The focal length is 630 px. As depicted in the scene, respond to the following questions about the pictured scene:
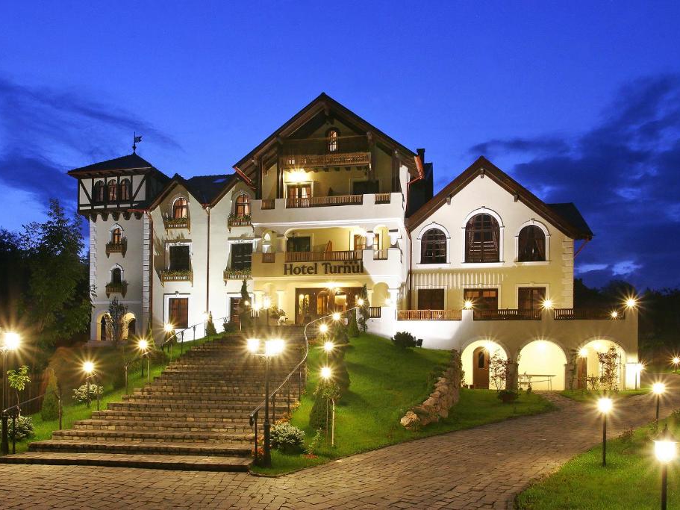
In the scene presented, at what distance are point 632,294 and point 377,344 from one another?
13.5 metres

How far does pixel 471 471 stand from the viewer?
44.3 ft

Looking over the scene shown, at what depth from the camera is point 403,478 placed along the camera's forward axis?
13.0m

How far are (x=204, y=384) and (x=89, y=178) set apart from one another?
21.9 meters

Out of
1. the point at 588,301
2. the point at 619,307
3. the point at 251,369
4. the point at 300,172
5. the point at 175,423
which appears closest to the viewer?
the point at 175,423

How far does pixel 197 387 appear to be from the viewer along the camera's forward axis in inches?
819

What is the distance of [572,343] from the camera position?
28.1m

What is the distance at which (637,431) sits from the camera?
17.3 m

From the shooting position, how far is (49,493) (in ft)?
41.0

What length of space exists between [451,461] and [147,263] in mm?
25843

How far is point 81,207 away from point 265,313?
50.0 feet

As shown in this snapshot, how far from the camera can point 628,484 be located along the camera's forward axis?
1165 centimetres

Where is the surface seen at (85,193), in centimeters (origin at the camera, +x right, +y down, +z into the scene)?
(-1553, -374, 3802)

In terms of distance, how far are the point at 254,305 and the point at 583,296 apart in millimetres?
39345

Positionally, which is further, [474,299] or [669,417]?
[474,299]

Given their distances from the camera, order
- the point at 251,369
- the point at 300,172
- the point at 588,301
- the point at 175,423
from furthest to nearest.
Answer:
1. the point at 588,301
2. the point at 300,172
3. the point at 251,369
4. the point at 175,423

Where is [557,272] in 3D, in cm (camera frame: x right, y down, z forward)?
(1096, 86, 3171)

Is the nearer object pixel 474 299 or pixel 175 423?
pixel 175 423

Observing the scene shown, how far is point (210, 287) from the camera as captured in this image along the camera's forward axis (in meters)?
35.5

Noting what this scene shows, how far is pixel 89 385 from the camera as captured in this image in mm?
21700

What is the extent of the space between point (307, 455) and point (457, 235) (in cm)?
2006

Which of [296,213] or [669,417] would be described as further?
[296,213]

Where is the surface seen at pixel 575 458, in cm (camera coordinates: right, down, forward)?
(532, 461, 1428)
